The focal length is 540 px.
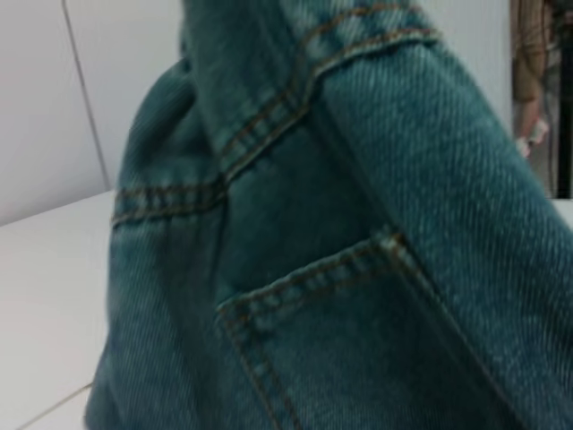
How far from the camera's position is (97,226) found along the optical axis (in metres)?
0.791

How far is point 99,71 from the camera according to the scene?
3.045 ft

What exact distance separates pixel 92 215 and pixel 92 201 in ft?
0.366

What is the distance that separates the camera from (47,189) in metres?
0.923

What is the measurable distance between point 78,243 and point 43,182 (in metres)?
0.255

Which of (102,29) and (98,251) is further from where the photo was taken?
(102,29)

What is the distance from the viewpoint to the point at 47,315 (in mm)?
503

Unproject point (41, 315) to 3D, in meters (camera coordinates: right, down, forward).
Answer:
(-0.219, 0.090, 0.505)

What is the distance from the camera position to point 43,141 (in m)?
0.903

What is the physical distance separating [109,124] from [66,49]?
0.137 m

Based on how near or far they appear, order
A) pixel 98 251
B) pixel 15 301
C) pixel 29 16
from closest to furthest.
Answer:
pixel 15 301
pixel 98 251
pixel 29 16

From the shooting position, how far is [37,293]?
1.852 feet

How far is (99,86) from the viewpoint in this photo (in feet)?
3.066

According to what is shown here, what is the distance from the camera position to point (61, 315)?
0.498 meters

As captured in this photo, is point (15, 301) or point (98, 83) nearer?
point (15, 301)

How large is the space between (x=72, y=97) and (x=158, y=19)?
0.657 ft

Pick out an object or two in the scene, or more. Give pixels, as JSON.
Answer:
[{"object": "stitched pocket", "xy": [341, 296]}]

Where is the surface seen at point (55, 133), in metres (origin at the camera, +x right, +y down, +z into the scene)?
(-0.373, -0.141, 0.912)
